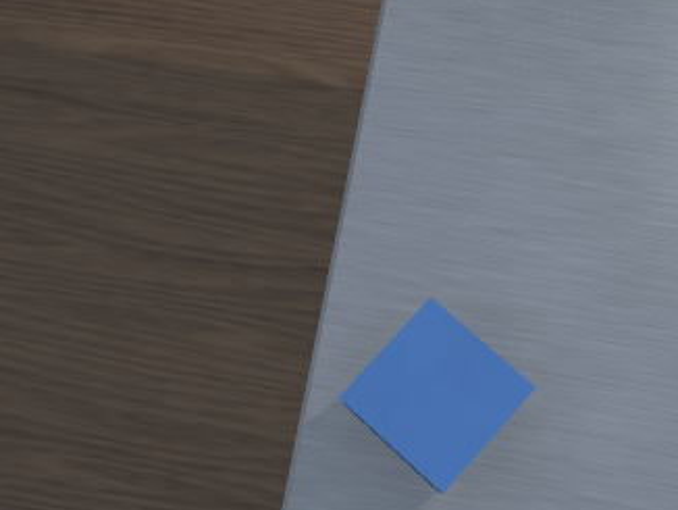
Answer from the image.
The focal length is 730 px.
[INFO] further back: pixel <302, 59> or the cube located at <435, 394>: pixel <302, 59>
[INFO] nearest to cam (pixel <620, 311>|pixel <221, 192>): pixel <620, 311>
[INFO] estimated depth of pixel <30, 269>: 109 centimetres
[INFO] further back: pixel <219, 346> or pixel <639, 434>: pixel <219, 346>
